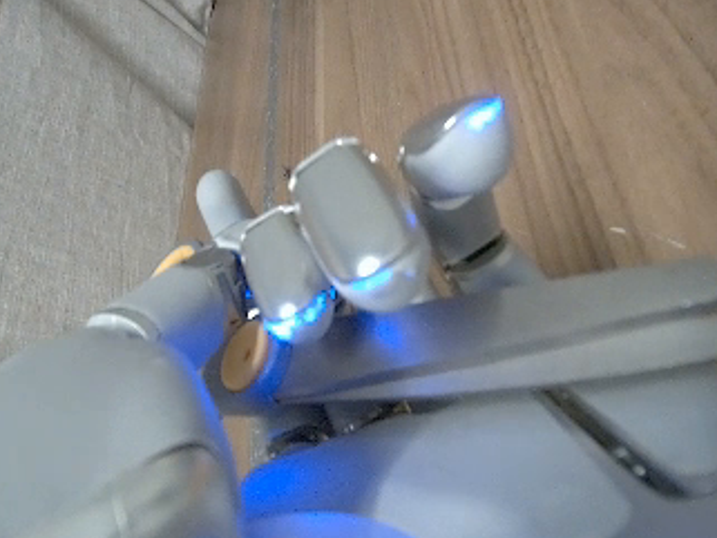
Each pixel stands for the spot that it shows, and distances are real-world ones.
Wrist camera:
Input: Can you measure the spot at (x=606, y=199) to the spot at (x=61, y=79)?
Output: 69.4 cm
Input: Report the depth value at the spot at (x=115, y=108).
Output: 66.7 cm
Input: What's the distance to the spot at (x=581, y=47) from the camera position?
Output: 20.2 cm
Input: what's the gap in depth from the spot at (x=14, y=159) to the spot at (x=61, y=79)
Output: 8.3 cm
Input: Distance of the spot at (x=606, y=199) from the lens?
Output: 17.5 cm
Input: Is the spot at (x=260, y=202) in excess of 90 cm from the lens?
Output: no
